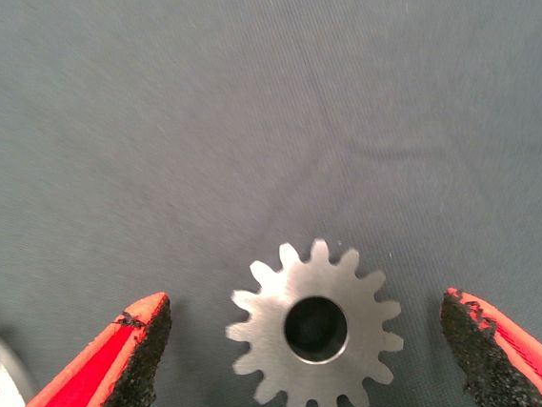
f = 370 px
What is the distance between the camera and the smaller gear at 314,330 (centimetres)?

11

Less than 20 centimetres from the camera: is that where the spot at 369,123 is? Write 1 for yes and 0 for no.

1

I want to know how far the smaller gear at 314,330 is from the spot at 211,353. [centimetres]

3

